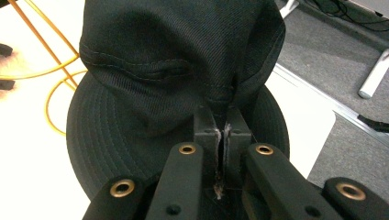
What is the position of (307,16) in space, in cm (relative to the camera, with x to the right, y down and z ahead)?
(88.5, -72.4, 154.1)

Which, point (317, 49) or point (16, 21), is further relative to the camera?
point (317, 49)

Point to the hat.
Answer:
(183, 68)

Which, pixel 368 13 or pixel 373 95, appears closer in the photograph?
pixel 373 95

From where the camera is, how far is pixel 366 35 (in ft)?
4.890

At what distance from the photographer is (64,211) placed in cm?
31.3

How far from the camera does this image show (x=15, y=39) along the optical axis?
1.529 feet

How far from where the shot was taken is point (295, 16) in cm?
153.0

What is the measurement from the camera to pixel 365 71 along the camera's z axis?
1314mm

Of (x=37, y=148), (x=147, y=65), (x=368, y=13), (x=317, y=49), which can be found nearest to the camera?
(x=147, y=65)

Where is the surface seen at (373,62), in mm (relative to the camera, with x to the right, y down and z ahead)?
(1234, -323, 1360)

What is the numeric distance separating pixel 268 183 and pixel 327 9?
2.043 meters

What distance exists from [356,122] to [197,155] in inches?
55.06

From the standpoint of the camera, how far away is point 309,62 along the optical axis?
131.4 centimetres

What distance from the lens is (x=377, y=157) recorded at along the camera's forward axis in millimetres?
1040

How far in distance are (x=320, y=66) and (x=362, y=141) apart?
52.1 cm

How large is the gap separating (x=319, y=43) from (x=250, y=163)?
167.1 centimetres

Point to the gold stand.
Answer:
[59,65]

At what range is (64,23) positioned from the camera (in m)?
0.499
